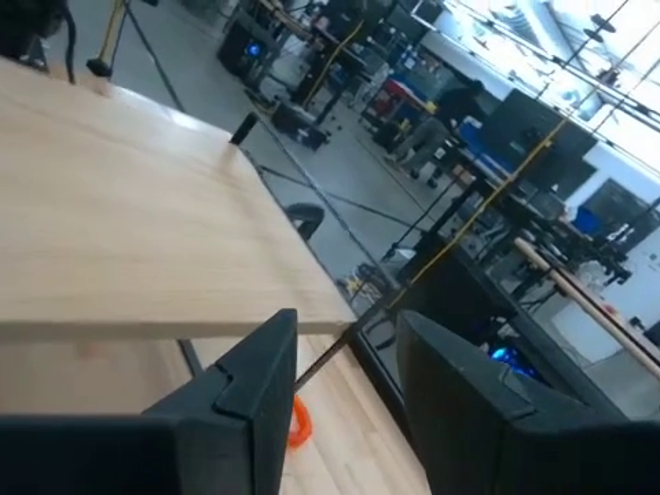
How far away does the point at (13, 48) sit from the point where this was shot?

17.7 inches

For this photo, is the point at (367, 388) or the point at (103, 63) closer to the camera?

the point at (367, 388)

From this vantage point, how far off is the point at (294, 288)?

10.6 inches

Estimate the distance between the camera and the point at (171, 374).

13.6 inches

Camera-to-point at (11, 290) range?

5.8 inches

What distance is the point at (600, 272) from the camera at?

114.2 inches

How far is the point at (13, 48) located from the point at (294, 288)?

16.7 inches

